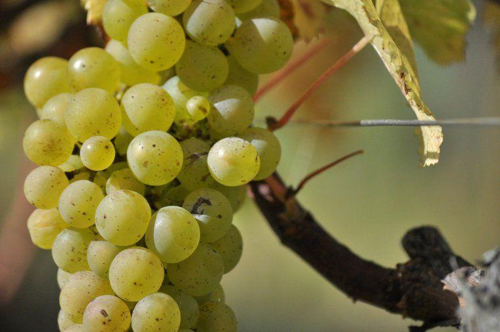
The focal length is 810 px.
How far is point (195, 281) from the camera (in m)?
0.172
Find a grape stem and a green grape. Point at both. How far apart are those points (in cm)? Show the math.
Grape stem: pixel (318, 83), depth ≈ 20.3 cm
Green grape: pixel (262, 45), depth ≈ 18.4 cm
Gap across the image ≈ 1.6 cm
Depth gap = 20.3 − 18.4 = 1.9 cm
Straight-line distance = √(gap across the image² + depth gap²) = √(1.6² + 1.9²) = 2.5 cm
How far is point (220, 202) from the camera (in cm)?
17.5
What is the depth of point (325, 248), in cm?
21.8
